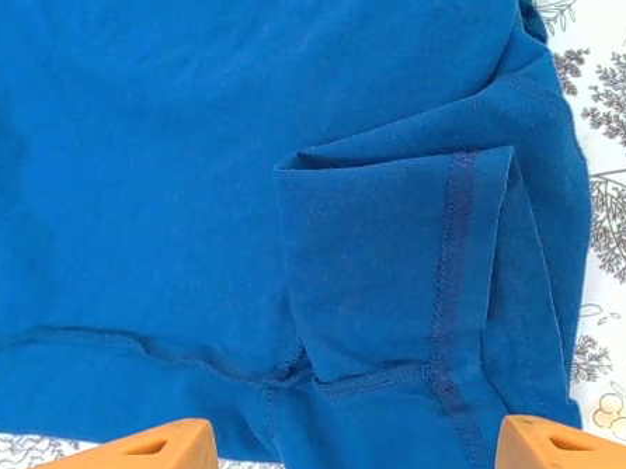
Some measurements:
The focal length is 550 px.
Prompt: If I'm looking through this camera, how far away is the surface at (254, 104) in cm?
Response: approx. 26.5 centimetres

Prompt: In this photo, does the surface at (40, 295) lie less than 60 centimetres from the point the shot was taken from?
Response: yes

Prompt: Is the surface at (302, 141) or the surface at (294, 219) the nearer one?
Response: the surface at (294, 219)

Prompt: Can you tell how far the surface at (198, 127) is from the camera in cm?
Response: approx. 28.1 centimetres

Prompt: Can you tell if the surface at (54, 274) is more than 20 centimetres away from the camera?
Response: yes

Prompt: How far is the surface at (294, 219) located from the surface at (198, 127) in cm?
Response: approx. 10.1 centimetres

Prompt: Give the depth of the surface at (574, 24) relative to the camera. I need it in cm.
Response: approx. 23.5 centimetres

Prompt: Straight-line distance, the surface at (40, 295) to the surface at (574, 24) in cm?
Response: approx. 29.8 centimetres

